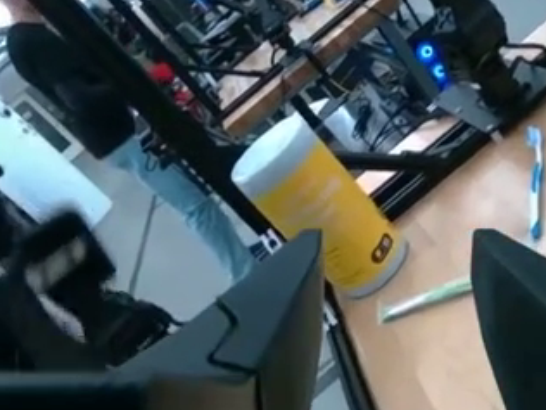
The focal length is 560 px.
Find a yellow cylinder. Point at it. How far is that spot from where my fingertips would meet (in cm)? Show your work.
Where the fingertips would meet: pixel (406, 253), depth ≈ 10.9 cm
Yellow cylinder: pixel (291, 173), depth ≈ 61.4 cm
Ahead = object depth − fingertip depth = 61.4 − 10.9 = 50.5 cm
Right of the fingertips ≈ -7.7 cm
Down from the fingertips ≈ -0.1 cm
Straight-line distance = √(ahead² + right² + down²) = √(50.5² + (-7.7)² + (-0.1)²) = 51.1 cm
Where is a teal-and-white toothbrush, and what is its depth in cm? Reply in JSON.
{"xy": [533, 128], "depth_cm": 70.6}
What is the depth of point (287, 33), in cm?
213.8
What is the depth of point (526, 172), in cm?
67.1
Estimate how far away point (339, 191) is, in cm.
64.5
